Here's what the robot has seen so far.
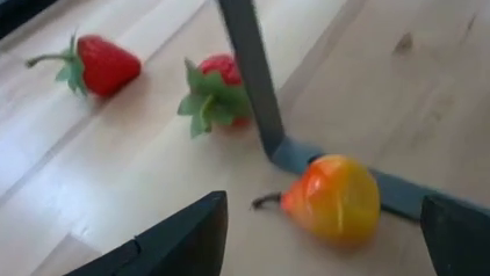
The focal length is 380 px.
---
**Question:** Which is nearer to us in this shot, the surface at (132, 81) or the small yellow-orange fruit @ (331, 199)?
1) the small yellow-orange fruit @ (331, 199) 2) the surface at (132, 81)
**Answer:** 1) the small yellow-orange fruit @ (331, 199)

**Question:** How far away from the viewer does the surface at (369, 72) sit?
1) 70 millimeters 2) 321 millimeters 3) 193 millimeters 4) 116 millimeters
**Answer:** 3) 193 millimeters

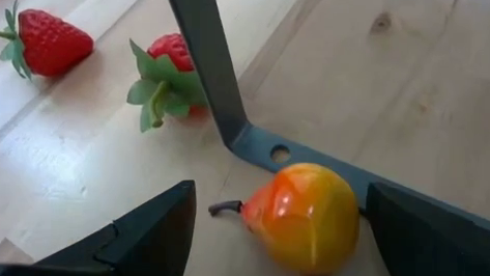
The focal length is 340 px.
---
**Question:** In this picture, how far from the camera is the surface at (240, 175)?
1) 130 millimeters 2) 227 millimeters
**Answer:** 1) 130 millimeters

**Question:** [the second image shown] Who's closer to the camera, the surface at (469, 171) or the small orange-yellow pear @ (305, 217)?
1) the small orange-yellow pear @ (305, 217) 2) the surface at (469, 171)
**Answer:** 1) the small orange-yellow pear @ (305, 217)

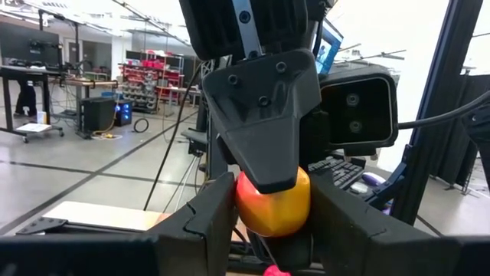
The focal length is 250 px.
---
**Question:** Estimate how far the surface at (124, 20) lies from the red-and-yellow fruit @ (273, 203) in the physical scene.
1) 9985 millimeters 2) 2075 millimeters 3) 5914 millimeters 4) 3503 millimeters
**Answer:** 3) 5914 millimeters

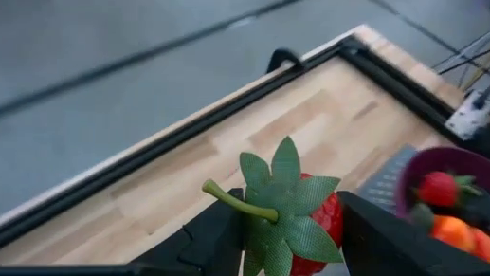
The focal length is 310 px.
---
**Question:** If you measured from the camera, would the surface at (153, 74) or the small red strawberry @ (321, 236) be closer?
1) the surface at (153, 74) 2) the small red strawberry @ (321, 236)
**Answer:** 2) the small red strawberry @ (321, 236)

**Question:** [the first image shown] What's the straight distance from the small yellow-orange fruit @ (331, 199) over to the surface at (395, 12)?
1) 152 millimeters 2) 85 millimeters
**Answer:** 1) 152 millimeters

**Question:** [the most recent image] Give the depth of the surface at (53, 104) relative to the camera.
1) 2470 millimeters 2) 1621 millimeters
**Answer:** 2) 1621 millimeters

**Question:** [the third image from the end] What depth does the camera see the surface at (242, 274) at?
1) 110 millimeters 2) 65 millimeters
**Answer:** 1) 110 millimeters

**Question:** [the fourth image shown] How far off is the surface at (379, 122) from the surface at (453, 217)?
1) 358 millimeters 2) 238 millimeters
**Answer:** 1) 358 millimeters

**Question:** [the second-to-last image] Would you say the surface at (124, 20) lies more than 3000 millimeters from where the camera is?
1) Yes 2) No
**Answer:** 1) Yes

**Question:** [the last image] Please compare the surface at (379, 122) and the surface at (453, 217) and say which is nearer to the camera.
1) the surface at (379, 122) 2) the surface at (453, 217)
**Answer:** 2) the surface at (453, 217)

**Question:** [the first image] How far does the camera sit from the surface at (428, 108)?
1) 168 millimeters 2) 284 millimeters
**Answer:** 1) 168 millimeters

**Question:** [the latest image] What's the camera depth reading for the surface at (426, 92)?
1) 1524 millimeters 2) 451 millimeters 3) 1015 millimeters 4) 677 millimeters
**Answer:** 4) 677 millimeters

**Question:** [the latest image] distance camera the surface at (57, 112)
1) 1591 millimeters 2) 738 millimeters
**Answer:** 1) 1591 millimeters

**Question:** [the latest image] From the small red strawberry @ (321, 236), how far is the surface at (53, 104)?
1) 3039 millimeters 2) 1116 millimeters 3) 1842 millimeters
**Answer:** 3) 1842 millimeters

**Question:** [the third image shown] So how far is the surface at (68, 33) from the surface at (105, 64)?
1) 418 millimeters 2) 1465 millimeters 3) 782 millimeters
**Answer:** 3) 782 millimeters

